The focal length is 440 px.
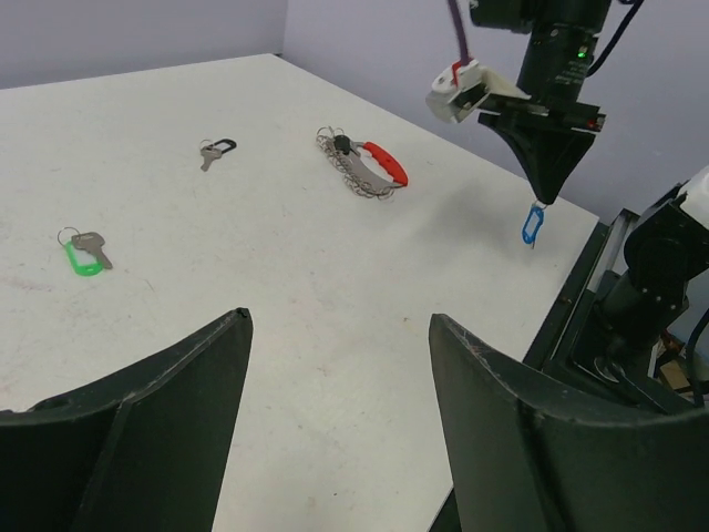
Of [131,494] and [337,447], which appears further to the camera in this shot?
[337,447]

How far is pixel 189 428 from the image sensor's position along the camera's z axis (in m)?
0.098

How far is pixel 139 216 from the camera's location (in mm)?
435

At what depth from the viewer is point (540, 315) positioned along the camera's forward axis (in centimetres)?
45.8

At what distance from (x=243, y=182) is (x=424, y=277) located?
243 mm

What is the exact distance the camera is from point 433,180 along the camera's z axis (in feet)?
2.064

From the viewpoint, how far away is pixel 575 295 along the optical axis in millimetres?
506

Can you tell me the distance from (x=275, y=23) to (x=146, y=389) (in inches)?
37.70

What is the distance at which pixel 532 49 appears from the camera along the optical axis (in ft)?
1.252

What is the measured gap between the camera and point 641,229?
15.37 inches

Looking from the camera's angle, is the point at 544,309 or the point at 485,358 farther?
the point at 544,309

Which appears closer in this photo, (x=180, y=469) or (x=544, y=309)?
(x=180, y=469)

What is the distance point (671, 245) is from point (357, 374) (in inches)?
11.49

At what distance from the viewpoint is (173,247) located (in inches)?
16.28

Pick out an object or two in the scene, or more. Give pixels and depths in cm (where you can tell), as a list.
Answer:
- table (278, 311): 38.3 cm
- keyring (341, 144)

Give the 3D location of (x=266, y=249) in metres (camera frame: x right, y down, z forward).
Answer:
(-0.086, -0.021, 0.440)

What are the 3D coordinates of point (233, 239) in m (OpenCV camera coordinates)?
(-0.120, -0.031, 0.441)

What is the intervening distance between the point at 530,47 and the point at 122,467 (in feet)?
1.437
